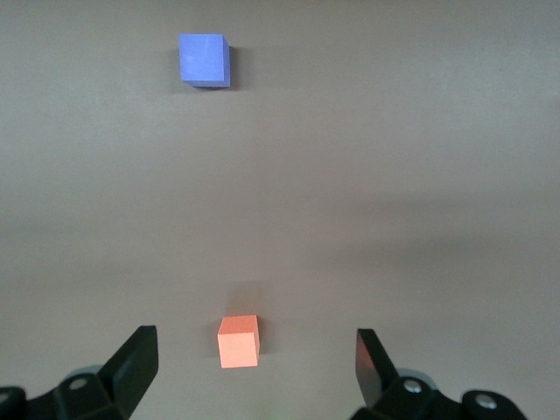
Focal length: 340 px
From the viewpoint of this photo, point (544, 355) is 63.0 cm away.
Measured in 3D, the distance from point (290, 222) to point (57, 246) is 40.1 cm.
The distance from the camera to point (92, 236) is 57.1 cm.
Point (92, 236) and point (492, 59) sit about 70.7 cm from each other.
